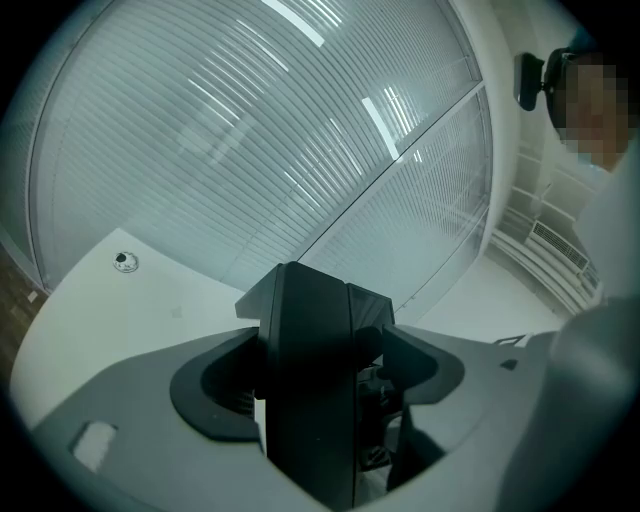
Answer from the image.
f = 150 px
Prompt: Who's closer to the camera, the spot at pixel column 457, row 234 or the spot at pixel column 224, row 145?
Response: The spot at pixel column 224, row 145, it seems.

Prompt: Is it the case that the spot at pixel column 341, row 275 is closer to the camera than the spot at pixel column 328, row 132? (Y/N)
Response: N

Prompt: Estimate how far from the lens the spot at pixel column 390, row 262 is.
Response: Estimated at 77.6 centimetres.

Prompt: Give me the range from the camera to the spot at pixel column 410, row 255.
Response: Estimated at 81.7 centimetres.

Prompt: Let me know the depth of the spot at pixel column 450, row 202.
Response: Estimated at 71.4 centimetres.

